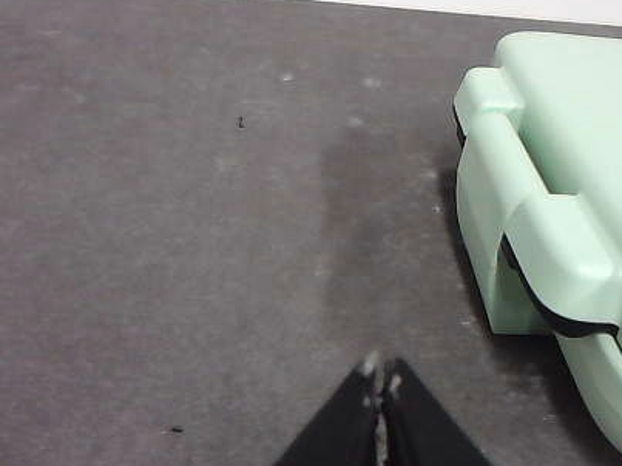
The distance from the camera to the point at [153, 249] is 13.4 in.
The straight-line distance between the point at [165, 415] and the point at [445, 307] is 5.1 in.
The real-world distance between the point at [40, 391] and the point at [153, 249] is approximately 3.6 in.
